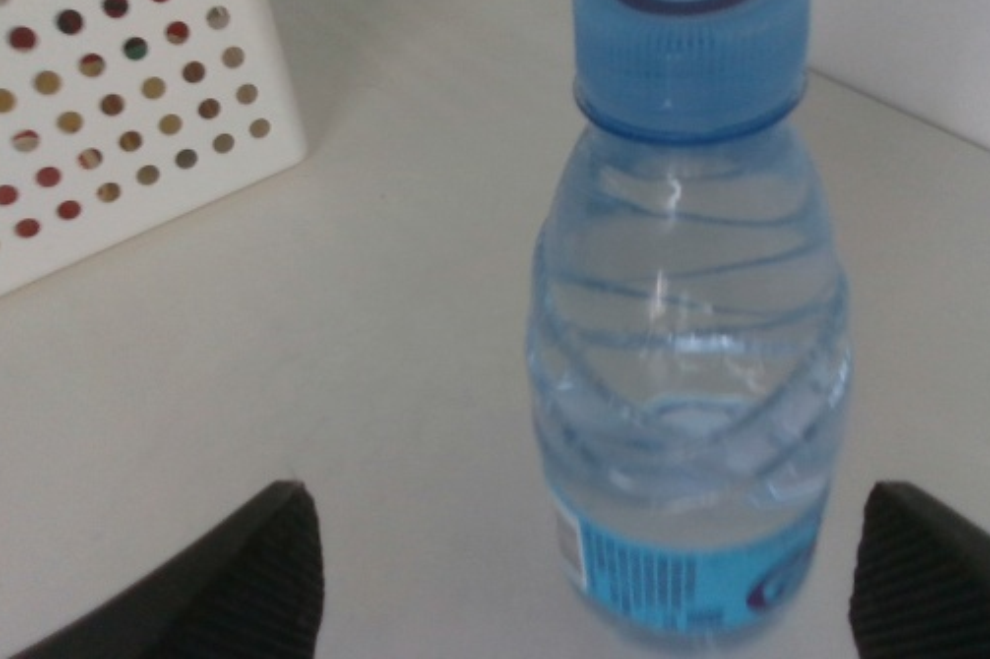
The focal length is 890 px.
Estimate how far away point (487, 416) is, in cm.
27.6
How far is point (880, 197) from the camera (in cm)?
33.3
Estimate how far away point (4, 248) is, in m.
0.32
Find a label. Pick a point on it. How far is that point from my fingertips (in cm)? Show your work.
Where the fingertips would meet: pixel (587, 549), depth: about 11.9 cm
Label: pixel (687, 591), depth: about 18.9 cm
Forward = object depth - fingertip depth = 18.9 - 11.9 = 7.0 cm
Right of the fingertips: about 2.6 cm
Down from the fingertips: about 2.8 cm
Straight-line distance = sqrt(forward^2 + right^2 + down^2) = sqrt(7.0^2 + 2.6^2 + 2.8^2) = 8.0 cm
